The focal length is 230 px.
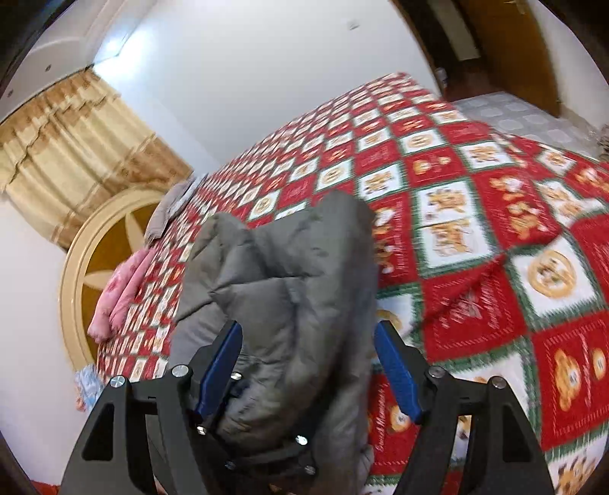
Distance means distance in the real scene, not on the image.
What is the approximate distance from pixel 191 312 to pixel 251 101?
2.340 m

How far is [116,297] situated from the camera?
0.859m

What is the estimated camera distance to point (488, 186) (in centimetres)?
23.3

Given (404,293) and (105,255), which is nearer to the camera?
(404,293)

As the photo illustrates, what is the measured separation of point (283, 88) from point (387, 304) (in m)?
2.258

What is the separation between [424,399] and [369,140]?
0.540m

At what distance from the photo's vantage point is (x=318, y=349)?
15.3cm

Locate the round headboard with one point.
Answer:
[95,267]

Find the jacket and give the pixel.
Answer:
(289, 274)

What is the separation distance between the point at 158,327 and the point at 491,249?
723mm

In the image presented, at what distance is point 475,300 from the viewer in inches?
6.99

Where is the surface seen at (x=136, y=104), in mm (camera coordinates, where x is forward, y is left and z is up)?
(1529, 1765, 1637)

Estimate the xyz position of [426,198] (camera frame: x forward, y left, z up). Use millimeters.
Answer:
(288, -168, 90)

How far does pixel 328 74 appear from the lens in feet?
5.198

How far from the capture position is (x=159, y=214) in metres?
1.403

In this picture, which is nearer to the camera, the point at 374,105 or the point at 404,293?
the point at 404,293

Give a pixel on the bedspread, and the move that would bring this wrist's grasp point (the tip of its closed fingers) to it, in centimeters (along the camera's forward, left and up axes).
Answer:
(475, 213), offset (9.7, -20.5, 9.6)

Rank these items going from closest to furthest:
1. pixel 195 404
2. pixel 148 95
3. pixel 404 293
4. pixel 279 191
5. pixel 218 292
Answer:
1. pixel 195 404
2. pixel 218 292
3. pixel 404 293
4. pixel 279 191
5. pixel 148 95

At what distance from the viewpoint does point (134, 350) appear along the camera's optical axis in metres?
0.560

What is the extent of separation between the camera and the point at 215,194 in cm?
101.6

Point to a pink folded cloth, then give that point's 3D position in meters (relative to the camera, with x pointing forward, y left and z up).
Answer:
(121,289), at (0.895, 0.913, -0.134)
